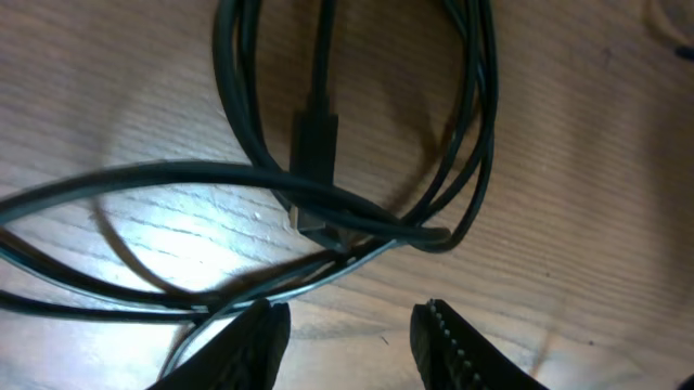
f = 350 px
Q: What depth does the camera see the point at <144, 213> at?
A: It's 13.6 cm away.
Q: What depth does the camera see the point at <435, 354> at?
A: It's 8.3 cm away.
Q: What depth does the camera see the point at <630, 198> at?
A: It's 19.1 cm away.
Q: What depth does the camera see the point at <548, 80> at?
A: It's 15.8 cm away.
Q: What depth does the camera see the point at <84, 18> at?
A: It's 11.3 cm away.
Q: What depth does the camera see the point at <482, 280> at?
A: It's 18.4 cm away.
